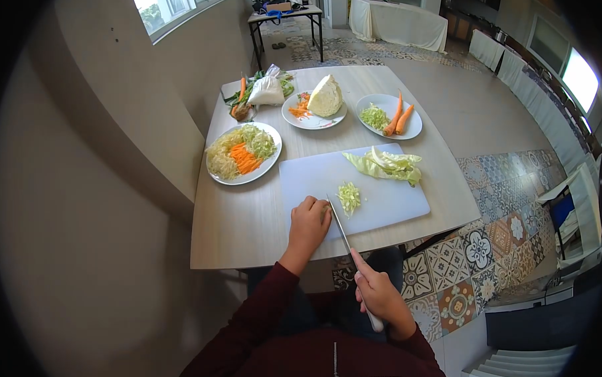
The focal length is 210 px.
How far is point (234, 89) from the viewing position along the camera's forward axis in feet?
2.52

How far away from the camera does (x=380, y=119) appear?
1.810 ft

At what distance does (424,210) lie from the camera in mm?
438

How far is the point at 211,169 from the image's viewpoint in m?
0.53

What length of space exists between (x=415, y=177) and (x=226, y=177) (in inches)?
19.22

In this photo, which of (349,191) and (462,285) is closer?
(349,191)

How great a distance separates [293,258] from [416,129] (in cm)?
52.6

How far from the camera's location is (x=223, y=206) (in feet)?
1.64

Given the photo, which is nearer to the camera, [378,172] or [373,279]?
[373,279]

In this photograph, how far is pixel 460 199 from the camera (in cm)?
44.1

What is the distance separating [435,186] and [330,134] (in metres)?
0.34

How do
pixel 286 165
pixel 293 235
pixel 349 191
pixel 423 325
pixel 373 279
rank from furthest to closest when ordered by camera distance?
pixel 423 325, pixel 286 165, pixel 349 191, pixel 293 235, pixel 373 279

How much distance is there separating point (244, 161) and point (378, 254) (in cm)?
53.5

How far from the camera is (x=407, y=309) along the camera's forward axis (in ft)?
0.88

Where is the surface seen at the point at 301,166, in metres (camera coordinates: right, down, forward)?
(0.002, -0.056, 0.527)

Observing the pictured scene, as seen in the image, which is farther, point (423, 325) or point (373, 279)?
point (423, 325)

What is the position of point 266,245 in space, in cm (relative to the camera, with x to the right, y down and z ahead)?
(-7.7, 12.8, 44.4)

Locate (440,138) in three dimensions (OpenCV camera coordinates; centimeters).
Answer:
(46.3, -16.9, 54.7)

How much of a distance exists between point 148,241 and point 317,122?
61.6 centimetres

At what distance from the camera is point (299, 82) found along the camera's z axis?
2.509 feet

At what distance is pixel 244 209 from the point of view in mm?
492

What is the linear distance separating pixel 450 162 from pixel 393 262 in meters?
0.38

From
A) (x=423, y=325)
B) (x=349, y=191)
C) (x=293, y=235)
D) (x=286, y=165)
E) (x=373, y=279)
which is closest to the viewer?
(x=373, y=279)
